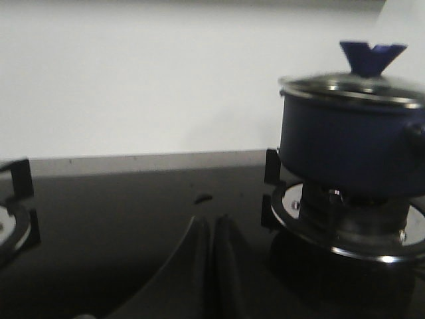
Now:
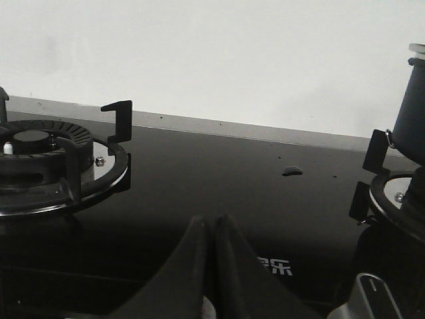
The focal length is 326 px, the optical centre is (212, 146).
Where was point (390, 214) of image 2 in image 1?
[288, 225]
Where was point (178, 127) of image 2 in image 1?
[89, 169]
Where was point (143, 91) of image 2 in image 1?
[46, 137]
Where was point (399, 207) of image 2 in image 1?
[295, 215]
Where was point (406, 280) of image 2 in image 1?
[301, 286]
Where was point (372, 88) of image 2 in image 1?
[267, 105]
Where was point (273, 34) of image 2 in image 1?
[171, 67]
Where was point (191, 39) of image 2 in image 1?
[90, 79]
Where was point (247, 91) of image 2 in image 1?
[156, 122]
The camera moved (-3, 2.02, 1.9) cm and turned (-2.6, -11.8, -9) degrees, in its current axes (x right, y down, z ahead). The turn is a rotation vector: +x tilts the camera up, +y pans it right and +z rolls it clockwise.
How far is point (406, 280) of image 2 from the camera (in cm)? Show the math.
Match in image 1: (301, 286)
Lens distortion: small
Without the rotation = (301, 286) rotated by (2.6, 11.8, 9) degrees = (352, 297)
Parallax in x = 352 - 406 = -54 px
Pixels from centre = 352 - 212 = 140 px
Depth = (focal length · move right - pixels from centre · move ahead) / parallax = (326 · (-3) - 140 · 1.9) / (-54) = (-978 - 266) / (-54) = -1244 / (-54) = 23.0 cm
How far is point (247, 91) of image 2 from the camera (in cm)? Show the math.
Match in image 1: (156, 122)
Lens distortion: small
Without the rotation = (156, 122) rotated by (2.6, 11.8, 9) degrees = (229, 104)
Parallax in x = 229 - 247 = -18 px
Pixels from centre = 229 - 212 = 17 px
Depth = (focal length · move right - pixels from centre · move ahead) / parallax = (326 · (-3) - 17 · 1.9) / (-18) = (-978 - 32.3) / (-18) = -1010.3 / (-18) = 56.1 cm
